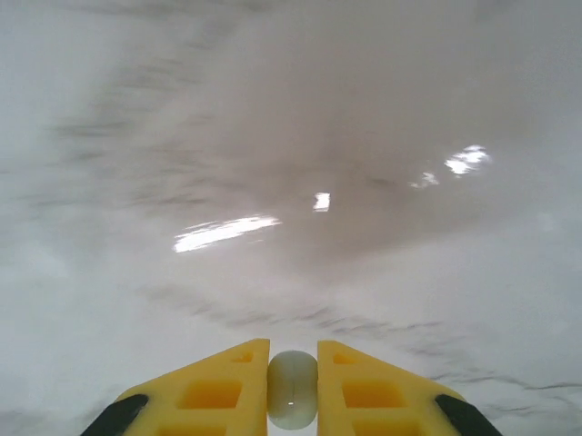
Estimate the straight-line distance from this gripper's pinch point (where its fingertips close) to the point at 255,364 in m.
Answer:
0.02

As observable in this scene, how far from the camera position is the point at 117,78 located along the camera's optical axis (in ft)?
0.30

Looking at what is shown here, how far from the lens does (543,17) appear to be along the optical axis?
73mm

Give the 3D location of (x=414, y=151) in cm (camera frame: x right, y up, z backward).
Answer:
(3.2, 1.8, -9.2)

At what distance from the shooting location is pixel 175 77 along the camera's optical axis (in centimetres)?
8.9

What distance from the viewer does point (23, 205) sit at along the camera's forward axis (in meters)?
0.12

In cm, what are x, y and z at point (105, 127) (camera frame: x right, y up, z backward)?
(-5.2, 2.6, -9.9)

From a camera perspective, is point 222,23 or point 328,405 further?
point 222,23

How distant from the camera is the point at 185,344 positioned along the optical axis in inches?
5.75

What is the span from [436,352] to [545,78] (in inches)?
3.73

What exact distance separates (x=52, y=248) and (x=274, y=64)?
10.2 cm

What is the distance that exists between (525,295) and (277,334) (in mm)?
84

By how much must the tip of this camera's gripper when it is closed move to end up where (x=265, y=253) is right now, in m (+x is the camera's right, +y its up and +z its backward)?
(-0.008, 0.025, -0.023)

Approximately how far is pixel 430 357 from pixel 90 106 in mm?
138

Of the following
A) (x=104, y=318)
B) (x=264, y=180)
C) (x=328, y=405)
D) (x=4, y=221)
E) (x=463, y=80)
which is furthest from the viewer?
(x=104, y=318)

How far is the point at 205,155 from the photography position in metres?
0.10

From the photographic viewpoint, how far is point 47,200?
11.5 cm

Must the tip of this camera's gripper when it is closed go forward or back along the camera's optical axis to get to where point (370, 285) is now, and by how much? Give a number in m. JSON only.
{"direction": "forward", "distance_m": 0.024}

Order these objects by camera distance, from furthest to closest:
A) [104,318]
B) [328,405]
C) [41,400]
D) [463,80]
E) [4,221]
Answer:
[41,400], [104,318], [4,221], [463,80], [328,405]

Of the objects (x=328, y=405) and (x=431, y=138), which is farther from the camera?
(x=431, y=138)

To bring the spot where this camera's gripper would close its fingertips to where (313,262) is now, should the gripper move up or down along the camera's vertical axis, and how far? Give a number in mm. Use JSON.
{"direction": "up", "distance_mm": 22}

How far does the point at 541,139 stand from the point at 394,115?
0.118 ft

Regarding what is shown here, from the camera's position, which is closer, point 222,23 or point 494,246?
point 222,23

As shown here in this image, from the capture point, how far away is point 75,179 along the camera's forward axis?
0.360ft

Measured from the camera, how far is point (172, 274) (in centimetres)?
12.6

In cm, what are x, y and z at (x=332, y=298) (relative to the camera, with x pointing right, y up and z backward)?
(1.4, -2.7, -12.3)
